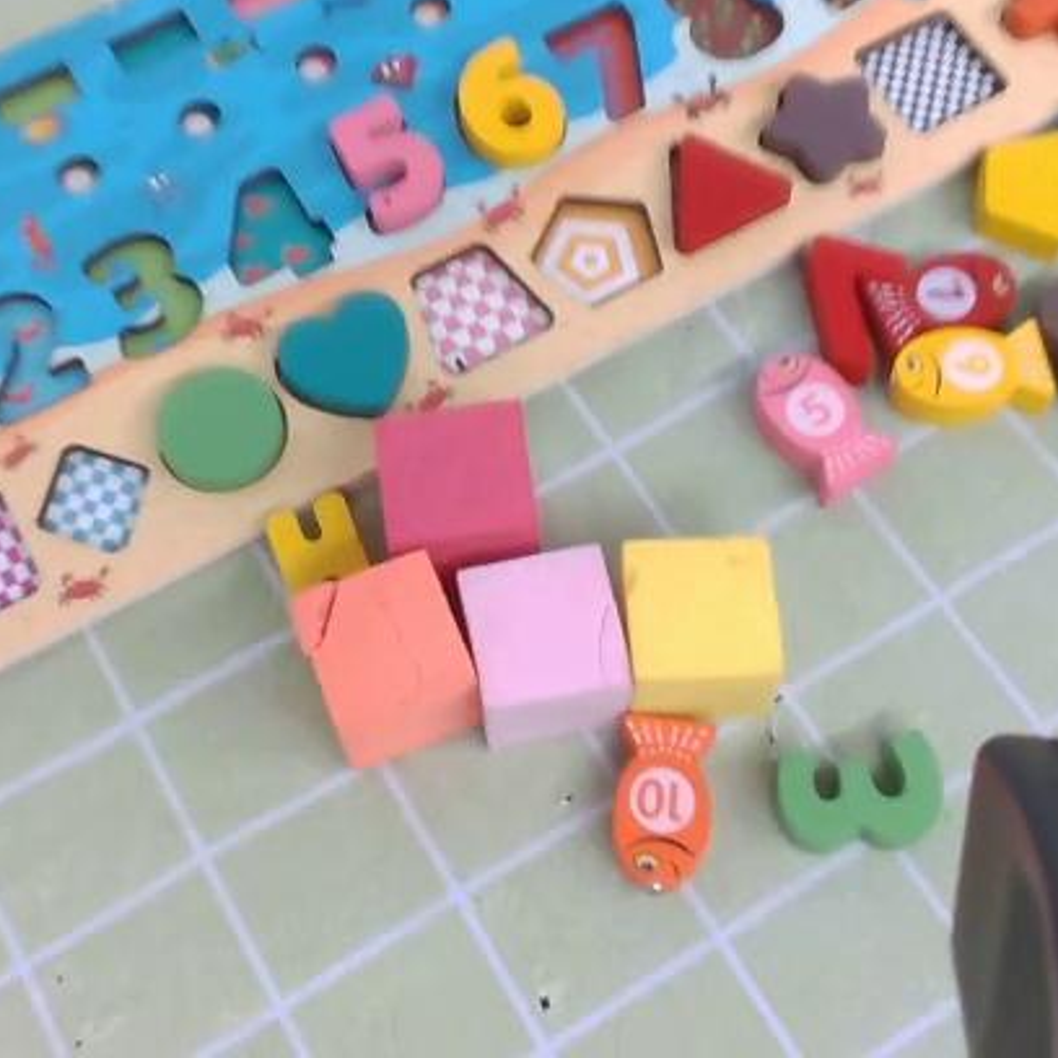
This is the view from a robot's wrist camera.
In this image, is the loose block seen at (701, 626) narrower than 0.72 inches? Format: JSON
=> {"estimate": false}
